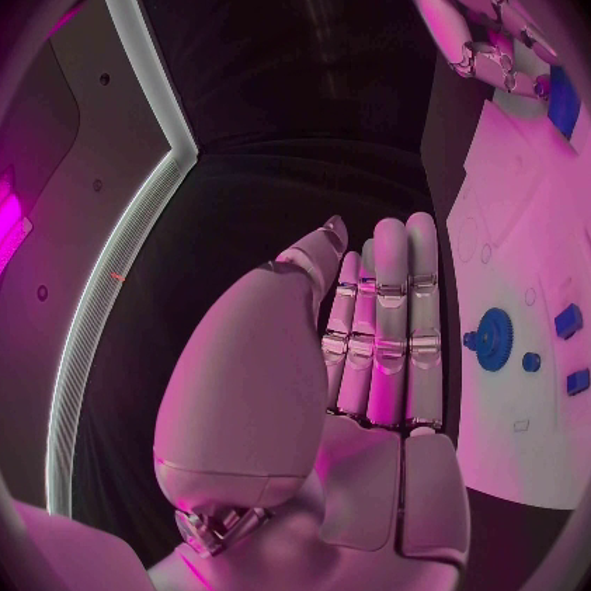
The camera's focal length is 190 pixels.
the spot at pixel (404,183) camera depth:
612 mm
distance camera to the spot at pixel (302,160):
823 mm
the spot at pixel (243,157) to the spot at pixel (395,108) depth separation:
423 mm
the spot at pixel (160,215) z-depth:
1175 mm
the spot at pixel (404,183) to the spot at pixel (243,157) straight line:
900 mm
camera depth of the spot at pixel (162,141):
1159 mm
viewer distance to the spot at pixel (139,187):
1055 mm
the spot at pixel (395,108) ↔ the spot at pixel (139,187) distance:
1638 mm
